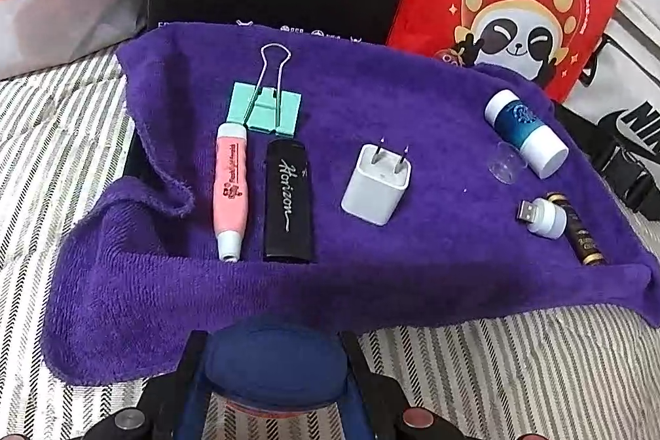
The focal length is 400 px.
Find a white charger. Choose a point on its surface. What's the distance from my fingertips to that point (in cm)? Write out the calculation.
Where the fingertips would meet: at (270, 345), depth ≈ 13.1 cm
White charger: at (382, 173), depth ≈ 18.8 cm
Ahead = object depth − fingertip depth = 18.8 − 13.1 = 5.7 cm
Right of the fingertips ≈ 5.4 cm
Down from the fingertips ≈ -6.7 cm
Straight-line distance = √(ahead² + right² + down²) = √(5.7² + 5.4² + (-6.7)²) = 10.3 cm
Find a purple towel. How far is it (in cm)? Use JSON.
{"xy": [141, 277], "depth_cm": 13.0}
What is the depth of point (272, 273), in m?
0.138
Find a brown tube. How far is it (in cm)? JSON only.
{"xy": [581, 241], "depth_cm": 22.0}
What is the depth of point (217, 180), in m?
0.192
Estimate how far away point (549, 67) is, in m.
0.314
